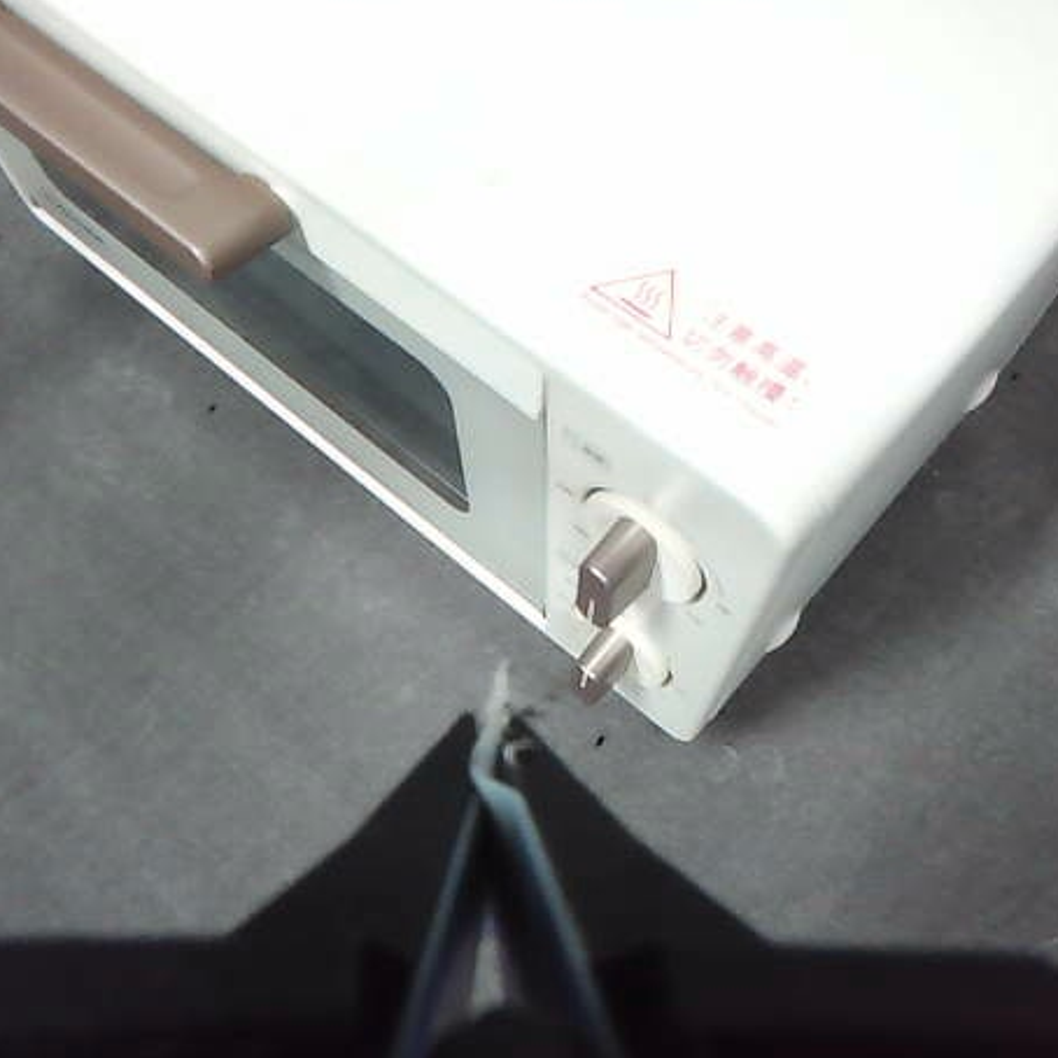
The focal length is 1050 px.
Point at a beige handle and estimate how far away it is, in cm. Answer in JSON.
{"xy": [213, 215], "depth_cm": 24.7}
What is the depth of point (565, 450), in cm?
24.5
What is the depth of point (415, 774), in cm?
10.9
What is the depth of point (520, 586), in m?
0.366
